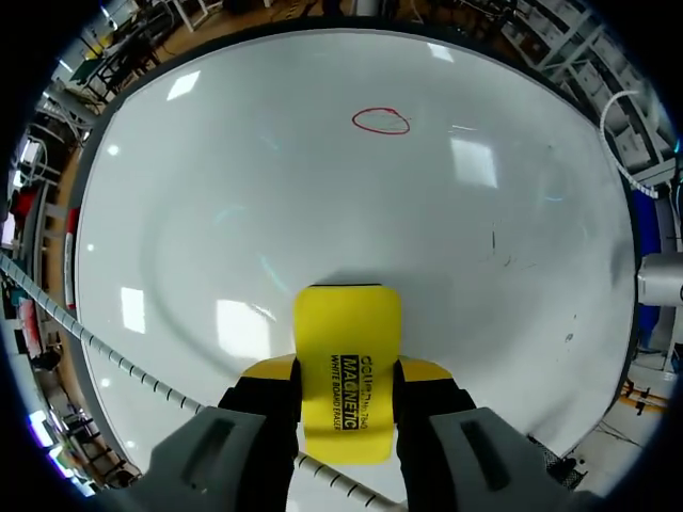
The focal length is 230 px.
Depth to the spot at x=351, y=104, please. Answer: approx. 13.5 centimetres
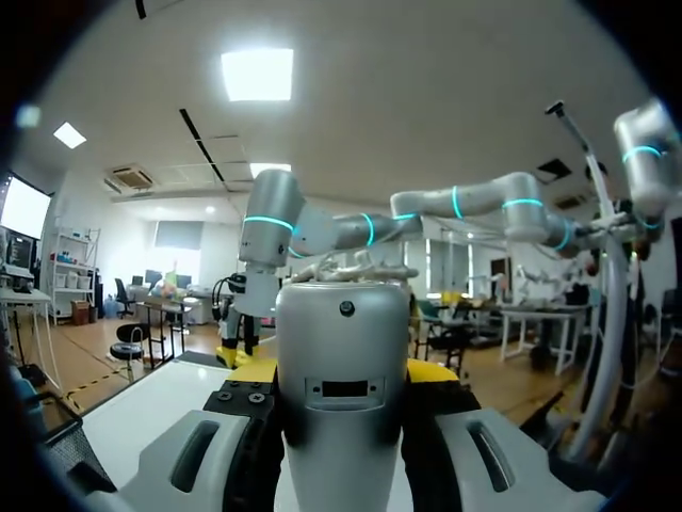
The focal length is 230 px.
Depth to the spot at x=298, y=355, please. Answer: approx. 7.2 centimetres
